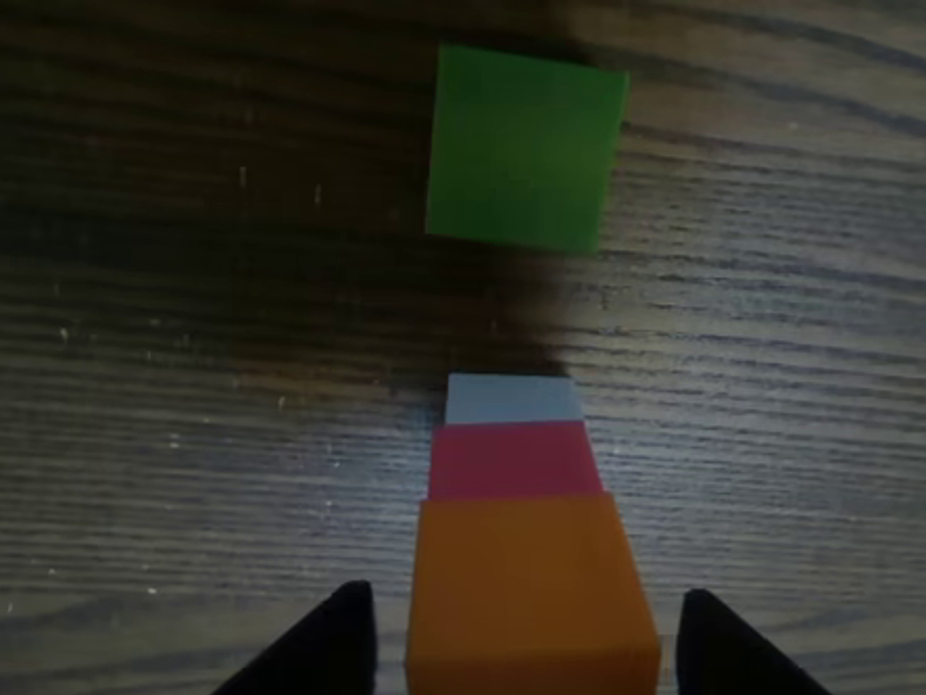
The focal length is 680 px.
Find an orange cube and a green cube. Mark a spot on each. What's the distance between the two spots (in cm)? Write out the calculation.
Orange cube: at (532, 625), depth ≈ 7.3 cm
Green cube: at (526, 149), depth ≈ 9.5 cm
Gap across the image ≈ 5.9 cm
Depth gap = 9.5 − 7.3 = 2.2 cm
Distance = √(gap across the image² + depth gap²) = √(5.9² + 2.2²) = 6.3 cm
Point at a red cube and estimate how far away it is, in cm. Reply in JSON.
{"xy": [514, 460], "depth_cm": 10.4}
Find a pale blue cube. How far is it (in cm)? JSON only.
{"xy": [514, 401], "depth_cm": 13.0}
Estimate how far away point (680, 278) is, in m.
0.13
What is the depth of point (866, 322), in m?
0.14
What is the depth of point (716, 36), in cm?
11.5
